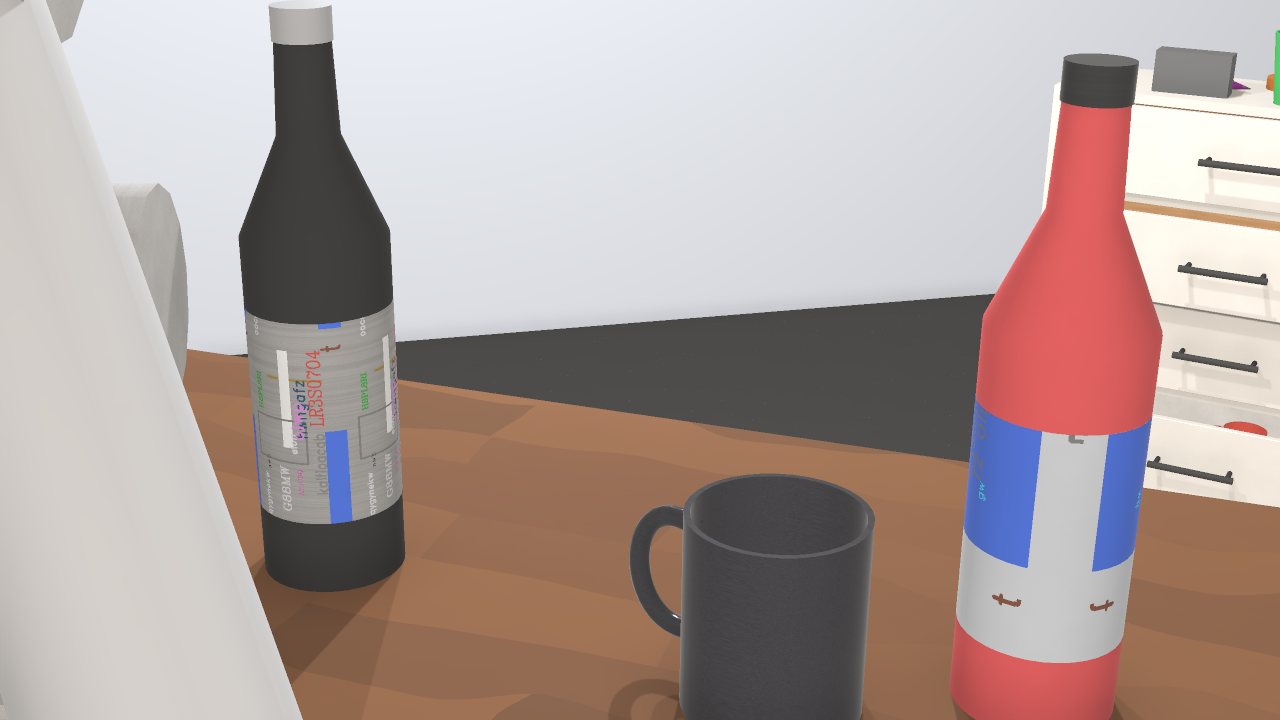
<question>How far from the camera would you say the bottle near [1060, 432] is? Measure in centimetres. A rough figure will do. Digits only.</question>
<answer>68</answer>
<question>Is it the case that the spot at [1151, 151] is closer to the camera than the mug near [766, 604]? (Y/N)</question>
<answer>N</answer>
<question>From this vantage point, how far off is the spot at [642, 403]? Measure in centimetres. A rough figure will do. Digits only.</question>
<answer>342</answer>
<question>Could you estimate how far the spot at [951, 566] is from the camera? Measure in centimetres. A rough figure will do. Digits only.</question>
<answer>88</answer>
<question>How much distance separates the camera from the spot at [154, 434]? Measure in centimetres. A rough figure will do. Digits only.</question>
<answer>47</answer>
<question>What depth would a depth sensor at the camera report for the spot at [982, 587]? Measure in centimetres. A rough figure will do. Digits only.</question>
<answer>72</answer>
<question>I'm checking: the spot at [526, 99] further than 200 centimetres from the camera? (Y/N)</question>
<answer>Y</answer>
